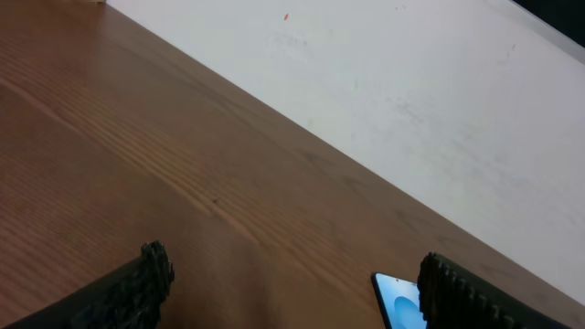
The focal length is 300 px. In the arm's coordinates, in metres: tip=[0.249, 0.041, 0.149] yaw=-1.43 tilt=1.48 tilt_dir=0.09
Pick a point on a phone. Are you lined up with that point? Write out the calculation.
Phone: at (397, 291)
Spot straight below the gripper: below the image
Error right in the image ≈ 0.223 m
Error up in the image ≈ 0.158 m
Image right, in the arm's axes = (cos(yaw), sin(yaw)) = (cos(-1.43), sin(-1.43)) = (0.140, -0.990)
Image up, in the arm's axes = (-sin(yaw), cos(yaw)) = (0.990, 0.140)
Move = error right × image right + error up × image up = 0.223 × (0.140, -0.990) + 0.158 × (0.990, 0.140) = (0.188, -0.199) m
New position = tip + move = (0.249, 0.041) + (0.188, -0.199) = (0.437, -0.158) m
Length of the move = √(0.188² + (-0.199)²) = 0.274 m
Lined up (within 0.02 m)? 0.274 ≥ 0.02, so no
